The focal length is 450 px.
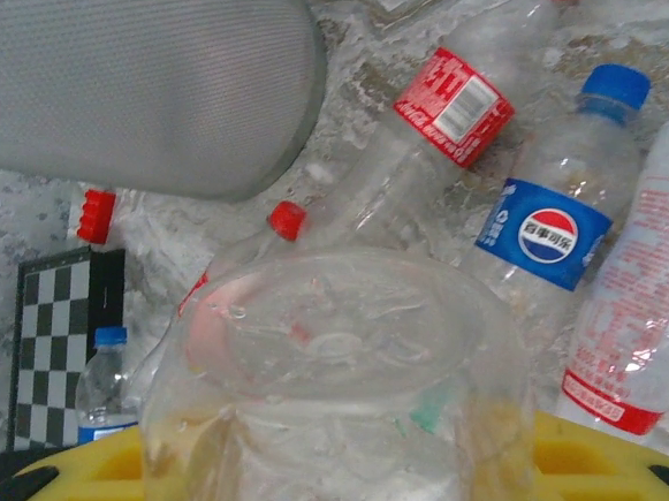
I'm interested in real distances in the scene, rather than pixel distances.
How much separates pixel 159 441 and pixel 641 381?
20.9 cm

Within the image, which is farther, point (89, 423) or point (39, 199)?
point (39, 199)

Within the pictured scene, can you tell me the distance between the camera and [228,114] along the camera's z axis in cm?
31.4

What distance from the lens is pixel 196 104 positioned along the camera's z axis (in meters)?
0.289

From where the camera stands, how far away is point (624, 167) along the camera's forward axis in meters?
0.220

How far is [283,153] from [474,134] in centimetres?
17.3

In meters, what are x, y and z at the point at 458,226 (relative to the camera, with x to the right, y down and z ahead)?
(0.085, -0.016, 0.303)

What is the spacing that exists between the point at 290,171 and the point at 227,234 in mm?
93

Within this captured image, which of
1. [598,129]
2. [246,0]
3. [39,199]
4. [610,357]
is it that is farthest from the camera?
[39,199]

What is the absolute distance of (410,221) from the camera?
1.063ft

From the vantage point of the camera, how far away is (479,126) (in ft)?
0.841

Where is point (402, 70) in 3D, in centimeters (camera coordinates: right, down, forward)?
(5.2, -13.8, 34.2)

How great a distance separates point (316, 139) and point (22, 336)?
18.56 inches

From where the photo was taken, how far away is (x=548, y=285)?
0.221 m

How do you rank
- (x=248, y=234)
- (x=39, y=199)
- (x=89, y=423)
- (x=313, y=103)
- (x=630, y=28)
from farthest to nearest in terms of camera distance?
1. (x=39, y=199)
2. (x=89, y=423)
3. (x=248, y=234)
4. (x=313, y=103)
5. (x=630, y=28)

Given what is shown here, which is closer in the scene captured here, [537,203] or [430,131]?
[537,203]

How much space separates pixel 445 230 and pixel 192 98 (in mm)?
187

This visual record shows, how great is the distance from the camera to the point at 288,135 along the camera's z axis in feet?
1.210

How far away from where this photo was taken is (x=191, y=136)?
12.06 inches

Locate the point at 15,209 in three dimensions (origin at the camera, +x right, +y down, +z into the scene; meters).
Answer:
(-0.438, -0.057, 0.625)

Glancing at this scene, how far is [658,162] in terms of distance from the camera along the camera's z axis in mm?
195

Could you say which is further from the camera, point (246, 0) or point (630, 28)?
point (246, 0)

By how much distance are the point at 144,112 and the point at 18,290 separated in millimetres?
462
